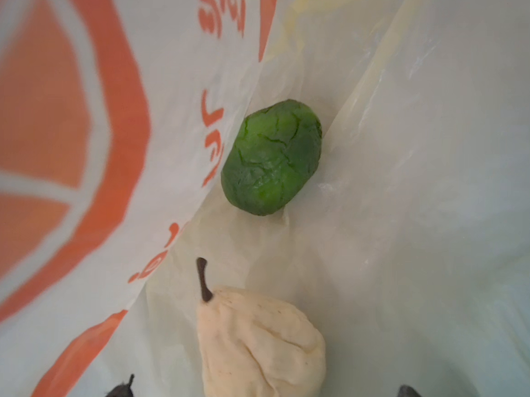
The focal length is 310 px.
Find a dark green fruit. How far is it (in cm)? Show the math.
Position in the image: (273, 157)
Edge pixels: (234, 140), (313, 174)
Apparent span = √((313 − 234)² + (174 − 140)²) = 86 px
Real span ≈ 5.8 cm
Depth = focal length × real span ÷ apparent span = 310 × 5.8 ÷ 86 = 20.9 cm
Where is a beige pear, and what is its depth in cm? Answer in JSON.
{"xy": [260, 361], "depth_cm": 18.0}
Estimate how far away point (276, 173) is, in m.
0.204
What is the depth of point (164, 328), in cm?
25.2
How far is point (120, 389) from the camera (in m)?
0.088
